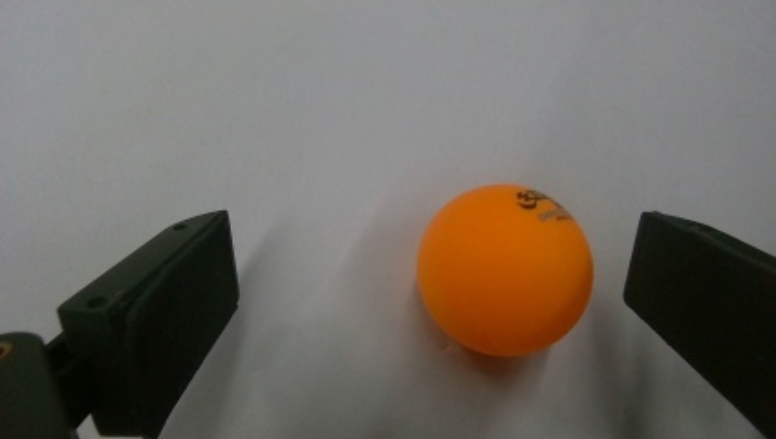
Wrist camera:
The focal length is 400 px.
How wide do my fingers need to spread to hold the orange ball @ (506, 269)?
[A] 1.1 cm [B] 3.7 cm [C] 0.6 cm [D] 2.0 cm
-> B
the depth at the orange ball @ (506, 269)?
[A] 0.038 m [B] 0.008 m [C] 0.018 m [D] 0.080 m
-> D
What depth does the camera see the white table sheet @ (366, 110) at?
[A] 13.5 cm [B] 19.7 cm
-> A
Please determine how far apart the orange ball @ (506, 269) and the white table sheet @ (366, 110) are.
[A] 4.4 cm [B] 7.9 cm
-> B
